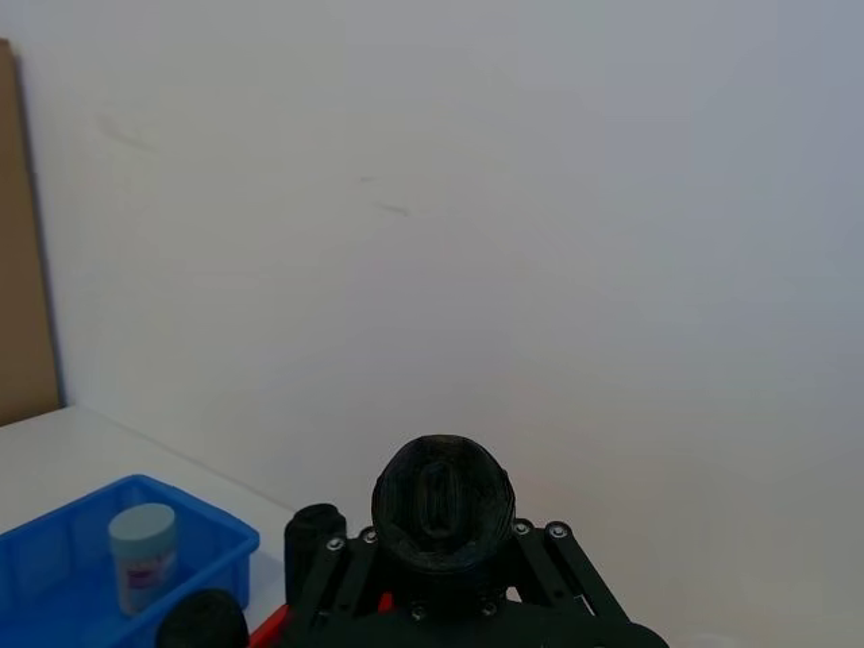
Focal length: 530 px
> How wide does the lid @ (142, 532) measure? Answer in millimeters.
49 millimeters
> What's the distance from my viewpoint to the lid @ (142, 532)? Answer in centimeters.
42.7 centimeters
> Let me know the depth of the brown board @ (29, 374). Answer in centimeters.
75.8 centimeters
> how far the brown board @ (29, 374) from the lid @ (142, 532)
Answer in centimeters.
48.7 centimeters
